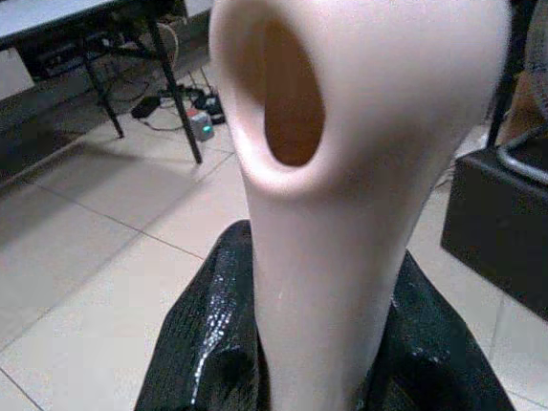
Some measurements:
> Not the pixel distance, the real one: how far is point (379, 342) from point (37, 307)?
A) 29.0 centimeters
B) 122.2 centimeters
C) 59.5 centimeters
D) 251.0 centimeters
B
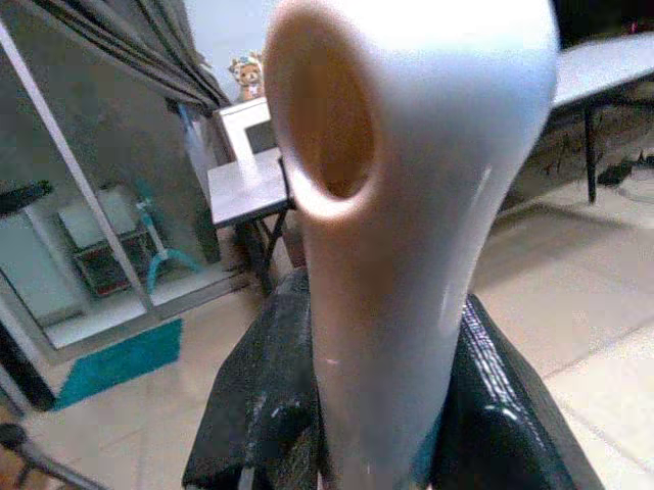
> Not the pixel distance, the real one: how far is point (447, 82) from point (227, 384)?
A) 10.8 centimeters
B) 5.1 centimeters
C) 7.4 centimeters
B
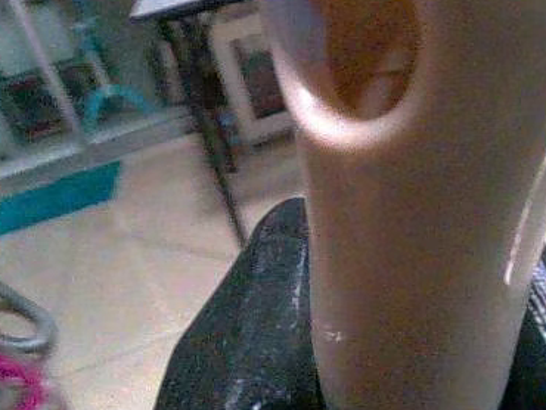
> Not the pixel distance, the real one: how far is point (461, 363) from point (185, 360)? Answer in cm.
2.8 centimeters
